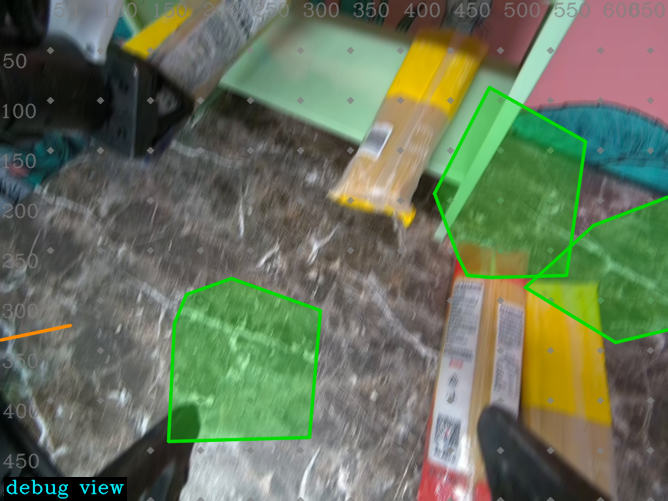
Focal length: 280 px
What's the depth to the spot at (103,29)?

About 7.4in.

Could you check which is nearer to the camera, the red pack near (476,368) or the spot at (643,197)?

the red pack near (476,368)

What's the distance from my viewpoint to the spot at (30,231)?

It's about 17.6in away.

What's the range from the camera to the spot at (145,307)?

Estimated at 15.1in.

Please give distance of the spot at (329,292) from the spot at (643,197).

Estimated: 18.9in.

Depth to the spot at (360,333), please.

It's 13.8in away.

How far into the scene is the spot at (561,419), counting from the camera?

The depth is 10.7in.

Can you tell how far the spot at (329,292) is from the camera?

Looks like 14.8in.

